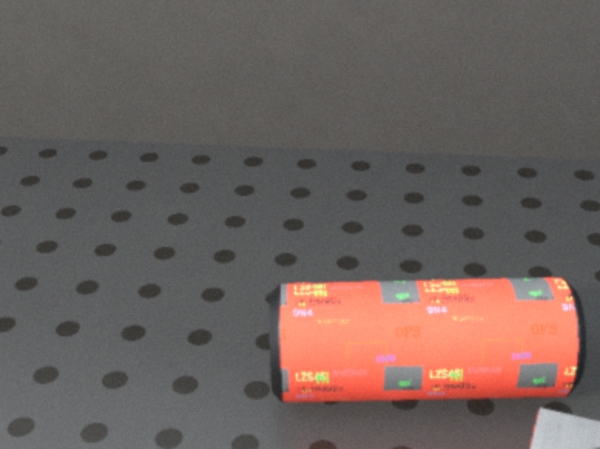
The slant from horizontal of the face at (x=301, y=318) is 26 degrees.
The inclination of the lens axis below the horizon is 34 degrees.
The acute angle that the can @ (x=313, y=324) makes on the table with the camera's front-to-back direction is 90 degrees.
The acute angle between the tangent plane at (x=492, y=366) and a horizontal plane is 75 degrees.
